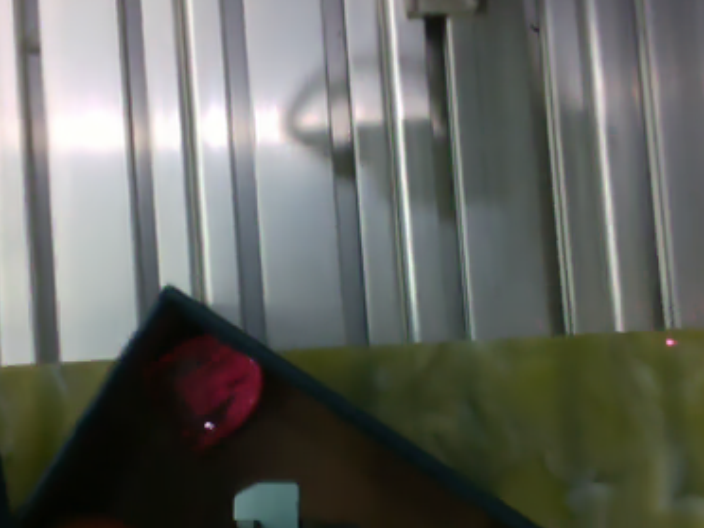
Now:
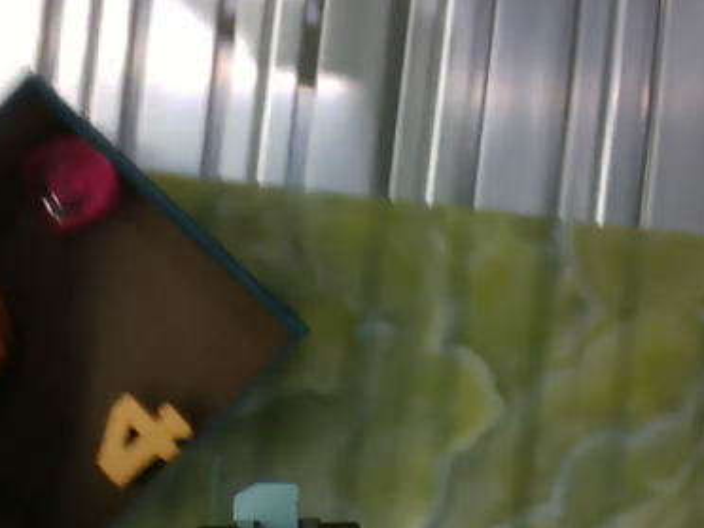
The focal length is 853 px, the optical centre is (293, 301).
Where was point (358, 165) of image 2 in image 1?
[529, 301]
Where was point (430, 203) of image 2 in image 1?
[622, 332]
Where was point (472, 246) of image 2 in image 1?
[681, 375]
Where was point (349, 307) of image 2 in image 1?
[553, 472]
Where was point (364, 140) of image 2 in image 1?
[530, 271]
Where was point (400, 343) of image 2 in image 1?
[621, 505]
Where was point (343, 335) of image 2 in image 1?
[553, 508]
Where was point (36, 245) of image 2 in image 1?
[174, 465]
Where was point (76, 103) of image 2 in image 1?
[189, 286]
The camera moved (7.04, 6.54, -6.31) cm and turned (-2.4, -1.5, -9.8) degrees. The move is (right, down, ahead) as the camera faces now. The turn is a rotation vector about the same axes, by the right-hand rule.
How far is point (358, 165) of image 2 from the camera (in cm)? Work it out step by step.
Match in image 1: (529, 301)
Lens distortion: small
Without the rotation = (529, 301) rotated by (2.4, 1.5, 9.8) degrees = (553, 308)
Shift in x = 553 − 358 = 195 px
Pixels from centre = 553 − 293 = 260 px
Depth = (focal length × move right − pixels from centre × move ahead) / shift = (853 × 7.04 − 260 × (-6.31)) / 195 = (6005.12 − (-1640.6)) / 195 = 7645.72 / 195 = 39.2 cm
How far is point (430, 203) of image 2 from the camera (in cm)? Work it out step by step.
Match in image 1: (622, 332)
Lens distortion: small
Without the rotation = (622, 332) rotated by (2.4, 1.5, 9.8) degrees = (640, 354)
Shift in x = 640 − 430 = 210 px
Pixels from centre = 640 − 293 = 347 px
Depth = (focal length × move right − pixels from centre × move ahead) / shift = (853 × 7.04 − 347 × (-6.31)) / 210 = (6005.12 − (-2189.57)) / 210 = 8194.69 / 210 = 39.0 cm
